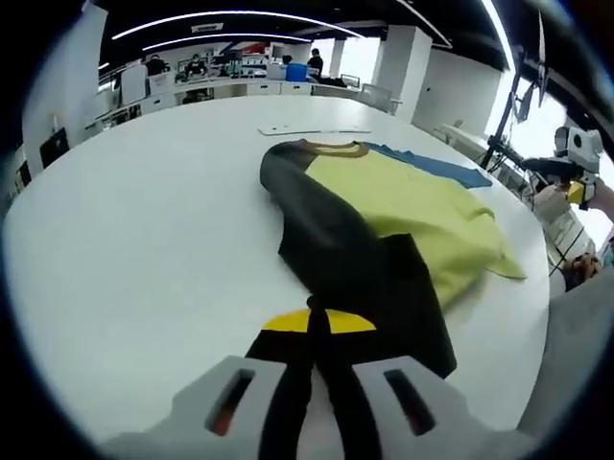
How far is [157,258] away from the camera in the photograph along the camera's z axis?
0.133 m

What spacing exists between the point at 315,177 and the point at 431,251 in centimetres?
16.4

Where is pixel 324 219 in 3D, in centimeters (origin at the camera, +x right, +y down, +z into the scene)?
(0.6, -0.4, 15.4)

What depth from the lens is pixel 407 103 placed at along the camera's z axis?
3.498m

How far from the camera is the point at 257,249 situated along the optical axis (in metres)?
0.161

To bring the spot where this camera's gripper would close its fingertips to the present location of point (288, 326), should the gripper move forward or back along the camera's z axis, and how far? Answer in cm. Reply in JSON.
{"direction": "back", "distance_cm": 3.2}

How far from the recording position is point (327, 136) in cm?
39.9

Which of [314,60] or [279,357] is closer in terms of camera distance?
[279,357]

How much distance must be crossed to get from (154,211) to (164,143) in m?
0.244

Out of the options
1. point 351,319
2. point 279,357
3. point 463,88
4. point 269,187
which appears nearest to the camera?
point 279,357

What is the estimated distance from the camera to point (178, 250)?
0.473 feet

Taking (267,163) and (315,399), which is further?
(267,163)

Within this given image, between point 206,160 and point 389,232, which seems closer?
point 389,232

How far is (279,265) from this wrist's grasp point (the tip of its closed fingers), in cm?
4.3

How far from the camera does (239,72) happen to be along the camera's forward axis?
4071 mm

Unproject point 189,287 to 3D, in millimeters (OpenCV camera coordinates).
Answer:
(-94, 46, 124)

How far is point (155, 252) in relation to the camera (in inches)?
5.38

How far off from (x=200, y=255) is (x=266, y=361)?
0.381 feet

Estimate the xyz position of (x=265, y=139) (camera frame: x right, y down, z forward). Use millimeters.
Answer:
(-94, -158, 342)

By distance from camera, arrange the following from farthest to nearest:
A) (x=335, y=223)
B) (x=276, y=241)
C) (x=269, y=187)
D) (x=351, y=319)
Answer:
(x=269, y=187)
(x=276, y=241)
(x=335, y=223)
(x=351, y=319)

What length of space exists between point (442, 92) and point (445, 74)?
1.775 ft

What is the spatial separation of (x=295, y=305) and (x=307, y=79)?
2.799 meters

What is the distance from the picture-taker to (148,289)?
0.365 feet

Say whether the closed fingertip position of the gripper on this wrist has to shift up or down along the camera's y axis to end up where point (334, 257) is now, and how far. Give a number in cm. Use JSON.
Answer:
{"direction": "up", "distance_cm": 2.9}

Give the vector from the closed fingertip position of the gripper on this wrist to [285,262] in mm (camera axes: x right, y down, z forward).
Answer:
(-22, -21, 32)

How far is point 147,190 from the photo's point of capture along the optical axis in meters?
0.194

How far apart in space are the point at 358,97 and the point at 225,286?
3.162 meters
